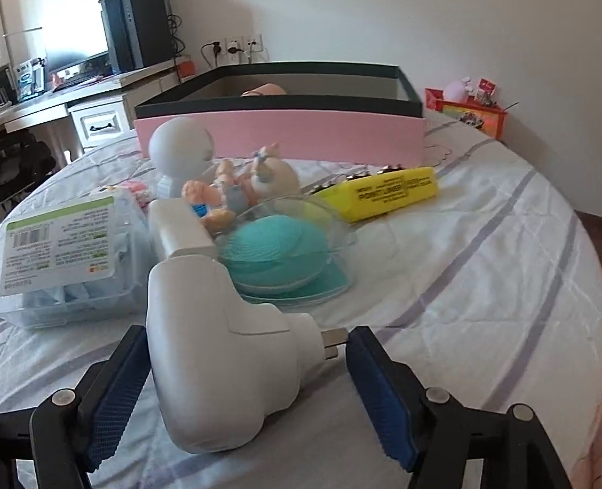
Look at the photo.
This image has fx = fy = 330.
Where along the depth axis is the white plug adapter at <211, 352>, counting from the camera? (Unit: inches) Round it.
3 inches.
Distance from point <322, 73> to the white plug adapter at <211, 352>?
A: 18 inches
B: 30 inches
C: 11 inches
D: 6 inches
A: 18 inches
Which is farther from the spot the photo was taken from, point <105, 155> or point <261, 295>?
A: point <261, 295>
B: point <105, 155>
B: point <105, 155>
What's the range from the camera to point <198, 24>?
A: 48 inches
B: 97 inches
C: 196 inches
A: 48 inches
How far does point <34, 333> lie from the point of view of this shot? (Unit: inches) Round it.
5 inches.
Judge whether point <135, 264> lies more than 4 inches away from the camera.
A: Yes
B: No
A: Yes
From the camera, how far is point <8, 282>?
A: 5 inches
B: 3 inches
A: 5 inches
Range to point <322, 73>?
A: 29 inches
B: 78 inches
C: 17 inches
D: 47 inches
C: 17 inches
